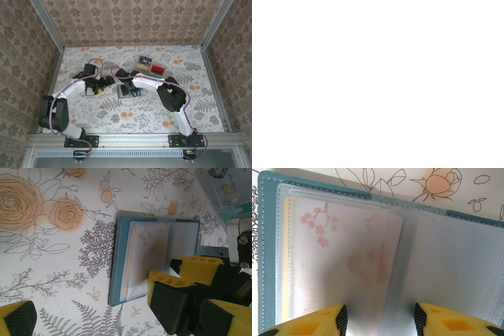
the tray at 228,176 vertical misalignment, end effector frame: Up 2.3 in
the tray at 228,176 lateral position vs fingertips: Right 6.0 in
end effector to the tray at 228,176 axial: 7.0 in
